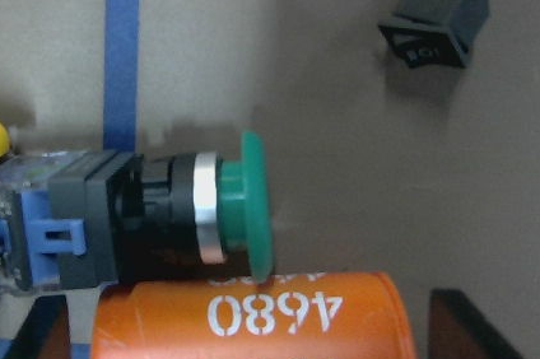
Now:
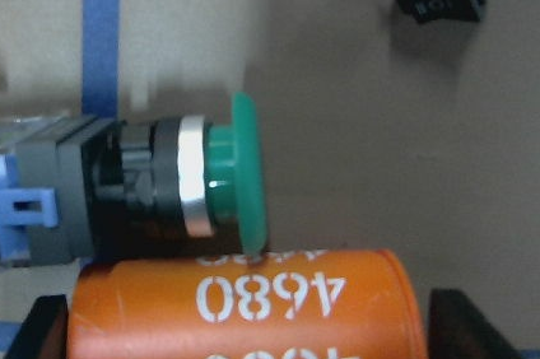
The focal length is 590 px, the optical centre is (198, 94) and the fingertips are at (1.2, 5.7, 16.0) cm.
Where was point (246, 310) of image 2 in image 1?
[252, 325]
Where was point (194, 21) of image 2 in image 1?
[206, 64]
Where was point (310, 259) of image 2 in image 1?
[311, 280]
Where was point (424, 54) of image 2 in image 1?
[416, 94]
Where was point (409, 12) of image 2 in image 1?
[402, 57]
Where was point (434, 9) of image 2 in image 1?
[424, 56]
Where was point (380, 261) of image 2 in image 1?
[375, 282]
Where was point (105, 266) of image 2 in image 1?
[125, 287]
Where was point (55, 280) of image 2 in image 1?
[78, 300]
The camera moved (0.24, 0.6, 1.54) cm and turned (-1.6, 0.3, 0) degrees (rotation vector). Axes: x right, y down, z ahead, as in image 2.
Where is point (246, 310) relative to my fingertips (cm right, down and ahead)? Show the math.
Match in image 1: (252, 325)
Lens distortion: small
Without the rotation = (252, 325) rotated by (1.6, -0.3, 0) degrees = (248, 306)
Parallax in y = 306 - 310 = -4 px, too small to triangulate
Estimated depth ~ 13.3 cm
Right of the camera = (x - centre x) * depth / focal length = (246 - 198) * 13.3 / 590 = 1.1 cm
Down from the camera = (y - centre y) * depth / focal length = (310 - 94) * 13.3 / 590 = 4.9 cm
From the fingertips = (right, down, depth) - fingertips = (1.1, 4.9, 13.3) - (1.2, 5.7, 16.0) = (-0.1, -0.8, -2.7) cm
Between the fingers? maybe
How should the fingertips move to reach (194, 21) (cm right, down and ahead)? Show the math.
Match in image 1: (206, 64)
Lens distortion: small
Without the rotation = (206, 64) rotated by (1.6, -0.3, 0) degrees = (203, 47)
Parallax in y = 47 - 21 = 26 px
Pixels from centre = 47 - 94 = -47 px
Depth = (focal length * move down - pixels from centre * move ahead) / parallax = (590 * 0.6 - (-47) * 1.54) / 26 = (354 - (-72.38)) / 26 = 426.38 / 26 = 16.4 cm
Right of the camera = (x - centre x) * depth / focal length = (194 - 198) * 16.4 / 590 = -0.1 cm
Down from the camera = (y - centre y) * depth / focal length = (21 - 94) * 16.4 / 590 = -2.0 cm
From the fingertips = (right, down, depth) - fingertips = (-0.1, -2.0, 16.4) - (1.2, 5.7, 16.0) = (-1.3, -7.7, 0.4) cm
Between the fingers? no
